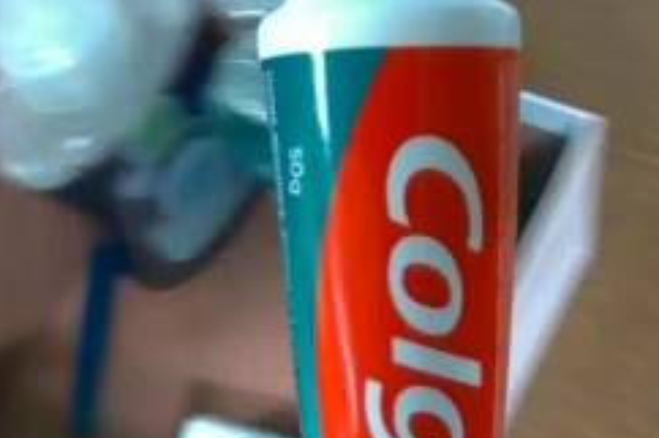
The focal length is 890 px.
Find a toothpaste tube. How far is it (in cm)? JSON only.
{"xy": [390, 39], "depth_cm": 6.6}
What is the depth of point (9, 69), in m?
0.257
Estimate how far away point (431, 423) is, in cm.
7.2
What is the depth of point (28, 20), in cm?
24.3
